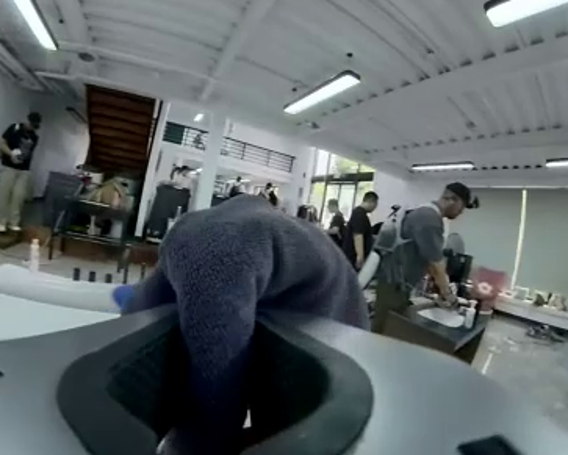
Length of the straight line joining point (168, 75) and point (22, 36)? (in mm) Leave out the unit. 2079
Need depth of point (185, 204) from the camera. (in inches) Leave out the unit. 137.1
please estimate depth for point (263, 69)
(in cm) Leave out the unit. 246.7
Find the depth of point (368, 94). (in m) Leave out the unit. 2.745
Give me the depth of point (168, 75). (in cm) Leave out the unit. 260.7
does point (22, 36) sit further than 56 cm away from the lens yes
